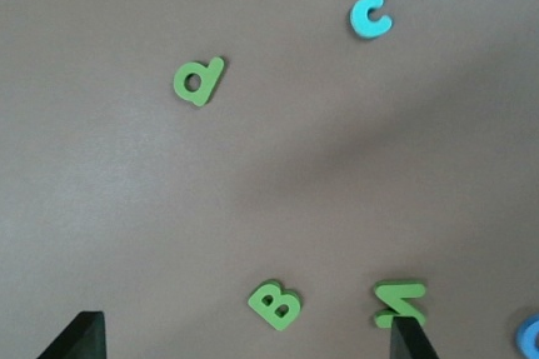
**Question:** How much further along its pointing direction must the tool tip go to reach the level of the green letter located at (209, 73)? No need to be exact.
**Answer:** about 0.14 m

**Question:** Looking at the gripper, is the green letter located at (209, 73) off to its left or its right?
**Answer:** left

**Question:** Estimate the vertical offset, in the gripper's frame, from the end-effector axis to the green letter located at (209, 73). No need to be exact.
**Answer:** up by 0.10 m

